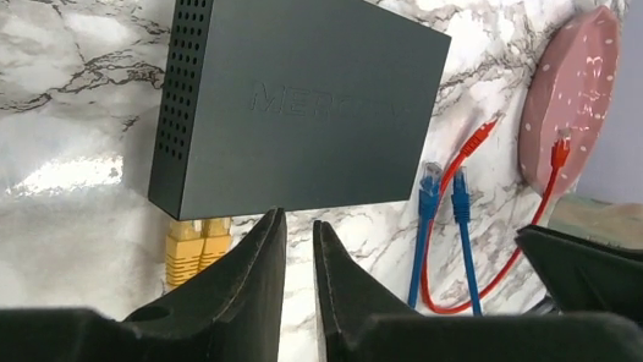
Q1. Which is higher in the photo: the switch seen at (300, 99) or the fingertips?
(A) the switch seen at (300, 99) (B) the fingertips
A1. A

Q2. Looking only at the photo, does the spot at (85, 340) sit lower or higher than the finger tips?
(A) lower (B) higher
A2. A

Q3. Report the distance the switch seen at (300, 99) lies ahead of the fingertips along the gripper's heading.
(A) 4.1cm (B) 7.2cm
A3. B

